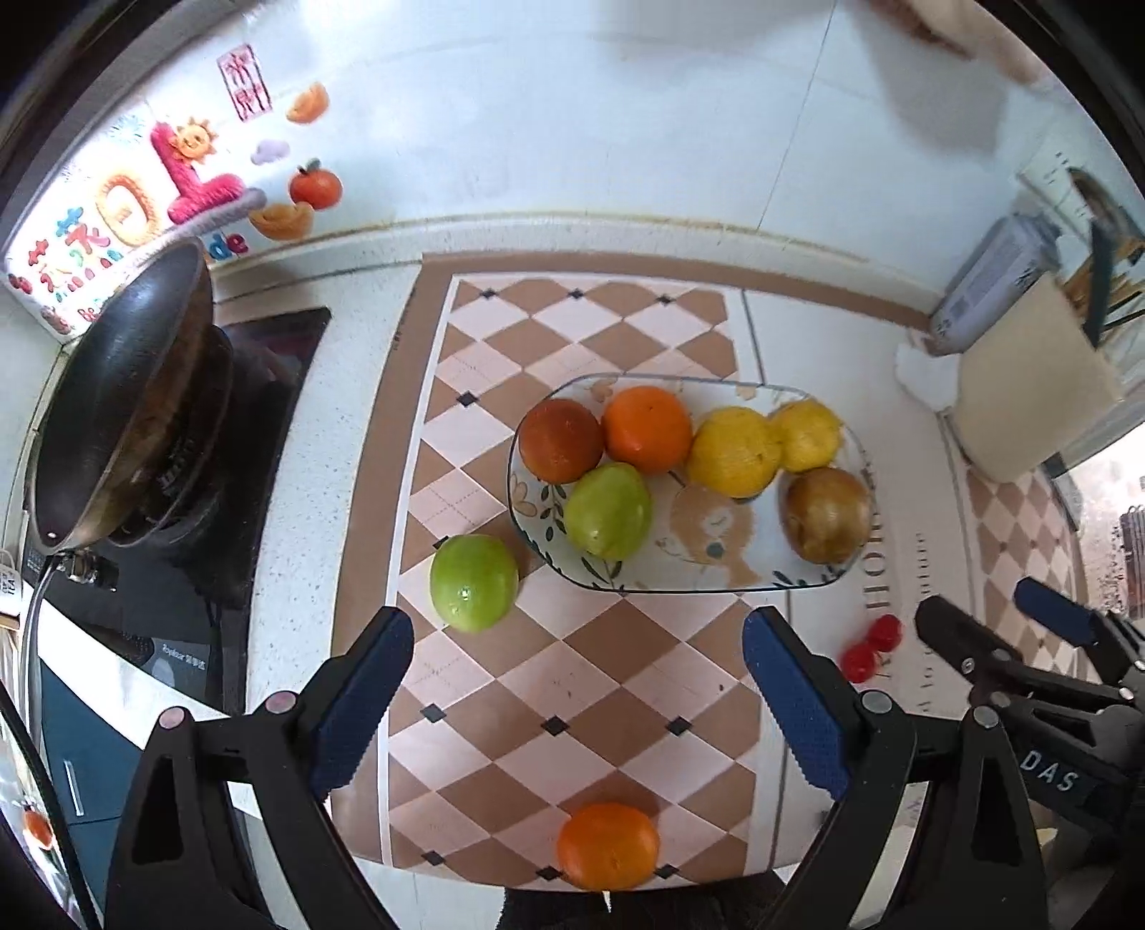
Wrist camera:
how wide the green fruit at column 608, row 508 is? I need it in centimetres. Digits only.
5.2
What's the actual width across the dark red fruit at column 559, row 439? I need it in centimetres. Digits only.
5.3
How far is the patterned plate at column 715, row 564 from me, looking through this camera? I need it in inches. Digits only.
11.2
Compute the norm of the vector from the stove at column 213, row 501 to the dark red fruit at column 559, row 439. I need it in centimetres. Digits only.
32.7
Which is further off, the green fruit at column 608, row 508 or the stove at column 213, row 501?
stove
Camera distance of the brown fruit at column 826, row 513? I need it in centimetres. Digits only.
24.8
